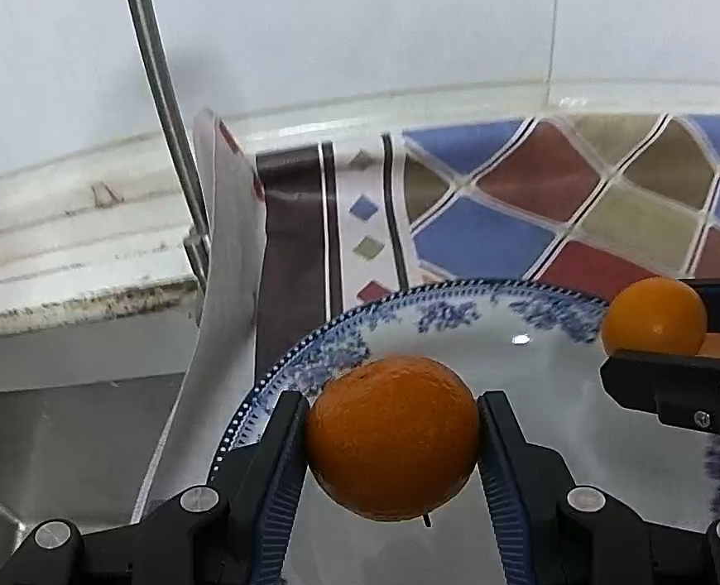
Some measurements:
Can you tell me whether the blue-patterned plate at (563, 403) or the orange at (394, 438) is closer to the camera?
orange
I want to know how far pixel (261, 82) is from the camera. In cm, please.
28.8
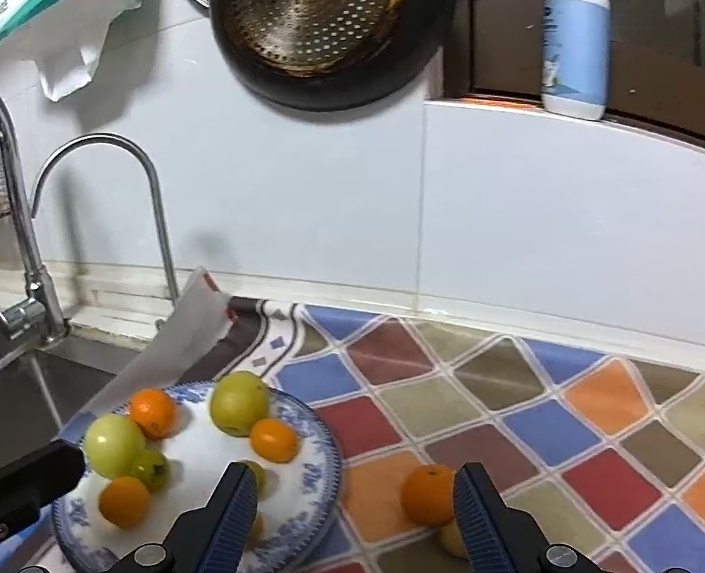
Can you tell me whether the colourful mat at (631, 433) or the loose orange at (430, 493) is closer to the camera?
loose orange
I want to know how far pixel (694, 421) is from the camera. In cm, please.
31.0
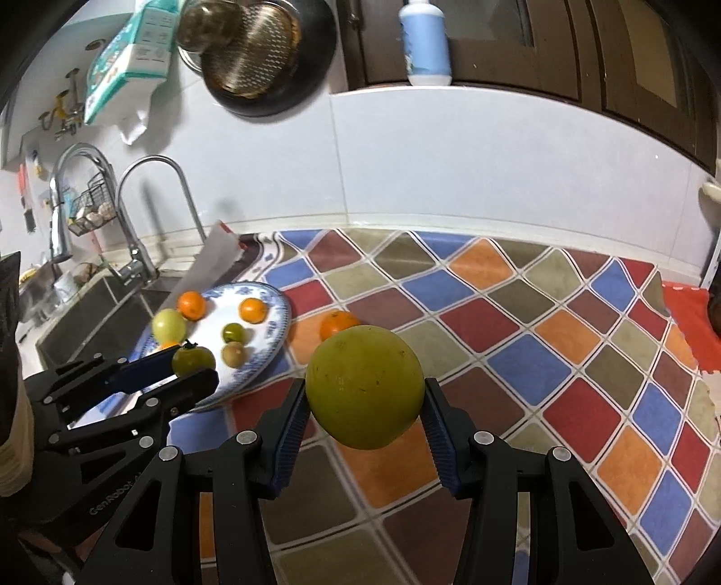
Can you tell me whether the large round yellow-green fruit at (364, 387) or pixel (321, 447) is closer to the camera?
large round yellow-green fruit at (364, 387)
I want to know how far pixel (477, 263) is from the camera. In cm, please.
35.4
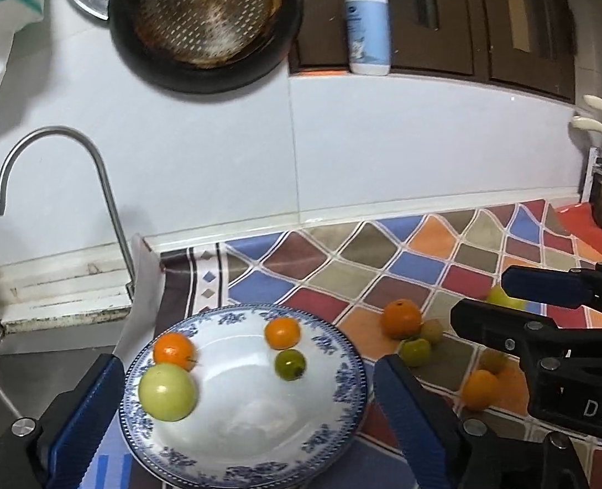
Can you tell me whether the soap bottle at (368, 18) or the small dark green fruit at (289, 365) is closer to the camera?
small dark green fruit
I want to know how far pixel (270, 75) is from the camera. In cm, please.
39.0
